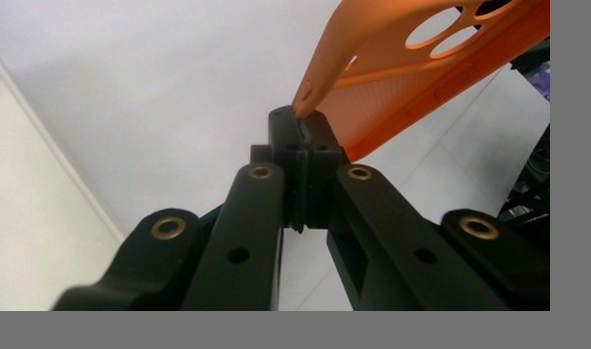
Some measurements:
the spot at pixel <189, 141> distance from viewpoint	9.4 inches
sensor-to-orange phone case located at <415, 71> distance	5.1 inches
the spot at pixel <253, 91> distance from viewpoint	10.9 inches
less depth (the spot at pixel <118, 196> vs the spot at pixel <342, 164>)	the spot at pixel <342, 164>
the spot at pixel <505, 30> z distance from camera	4.4 inches
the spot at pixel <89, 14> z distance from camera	9.8 inches
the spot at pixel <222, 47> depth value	11.1 inches
